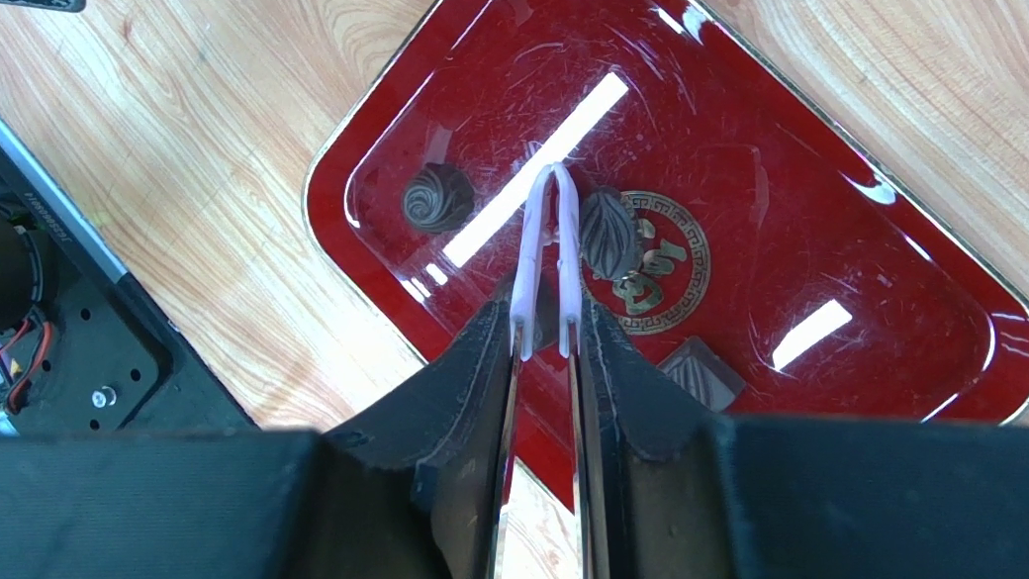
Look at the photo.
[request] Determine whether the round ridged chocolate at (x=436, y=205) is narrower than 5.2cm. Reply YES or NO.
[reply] YES
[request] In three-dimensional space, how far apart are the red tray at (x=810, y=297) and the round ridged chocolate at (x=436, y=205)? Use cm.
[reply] 14.2
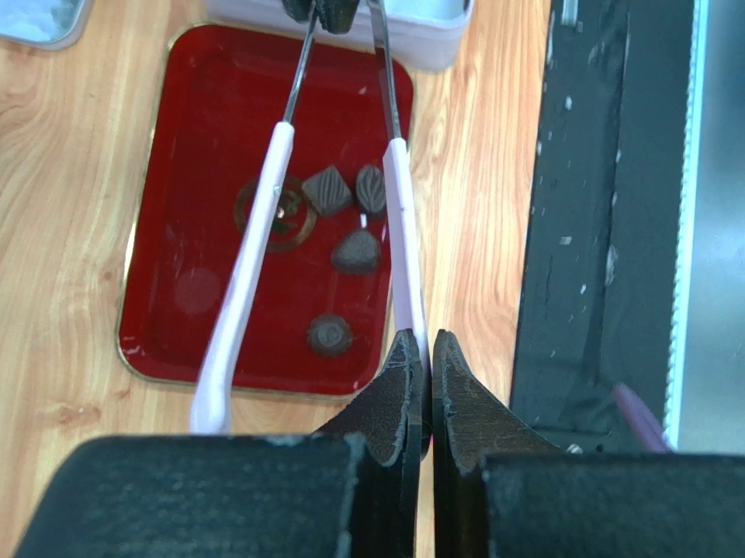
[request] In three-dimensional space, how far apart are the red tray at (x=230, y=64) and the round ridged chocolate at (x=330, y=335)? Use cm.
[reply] 20.2
